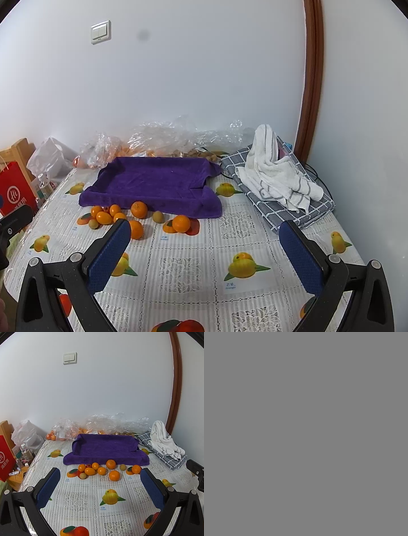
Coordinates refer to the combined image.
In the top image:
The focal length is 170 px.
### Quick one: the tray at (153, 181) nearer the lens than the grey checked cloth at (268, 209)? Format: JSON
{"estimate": false}

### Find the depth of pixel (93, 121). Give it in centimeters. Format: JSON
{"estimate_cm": 62.5}

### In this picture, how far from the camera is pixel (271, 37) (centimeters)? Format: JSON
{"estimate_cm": 47.1}

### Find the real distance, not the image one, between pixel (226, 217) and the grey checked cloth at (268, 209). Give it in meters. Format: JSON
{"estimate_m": 0.100}

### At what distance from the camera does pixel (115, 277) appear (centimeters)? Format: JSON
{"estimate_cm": 24.8}

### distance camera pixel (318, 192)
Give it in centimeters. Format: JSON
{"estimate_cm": 37.8}

